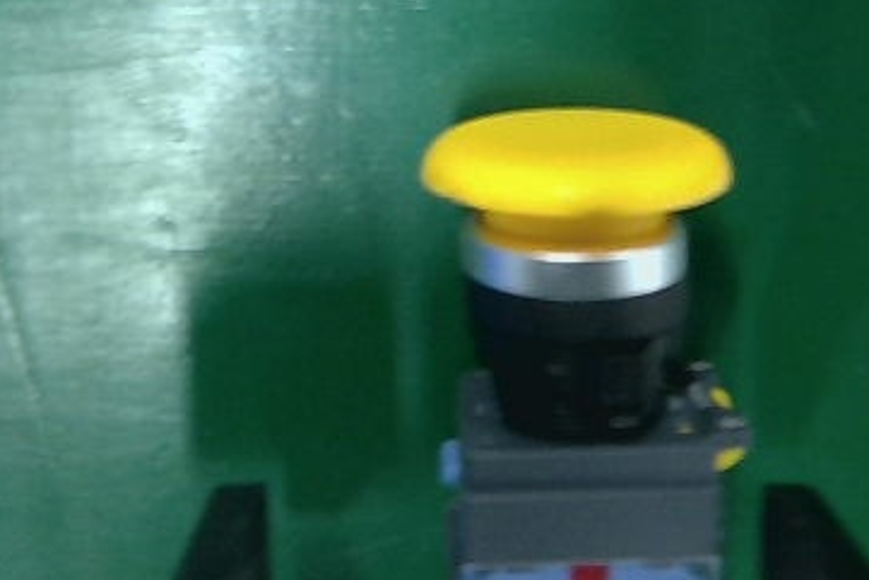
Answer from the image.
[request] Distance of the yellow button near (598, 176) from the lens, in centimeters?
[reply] 14.8 centimeters
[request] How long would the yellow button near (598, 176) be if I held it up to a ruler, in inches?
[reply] 1.7 inches
